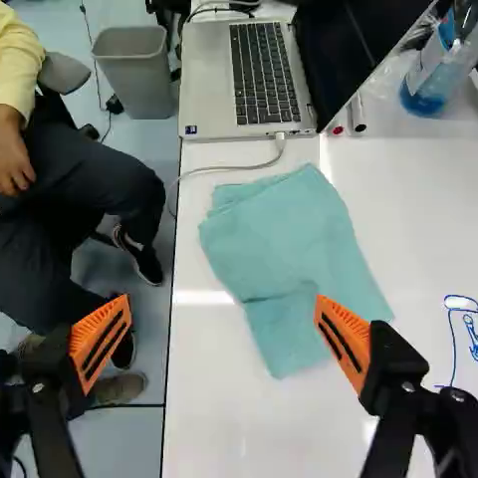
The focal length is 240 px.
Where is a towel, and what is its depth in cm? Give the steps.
Pixel: (294, 250)
Opposite edges: (230, 292), (355, 236)
Size in pixels = √((355 − 230)² + (292 − 236)²) = 137 px
True size ≈ 17.6 cm
Distance from the camera = focal length × true size / size in pixels = 240 × 17.6 / 137 = 30.8 cm
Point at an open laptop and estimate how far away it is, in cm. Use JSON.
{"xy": [239, 84], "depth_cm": 41.7}
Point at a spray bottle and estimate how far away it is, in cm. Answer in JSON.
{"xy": [448, 65], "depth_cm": 32.5}
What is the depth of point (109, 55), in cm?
123.1
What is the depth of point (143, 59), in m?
1.094
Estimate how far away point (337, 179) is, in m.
0.356
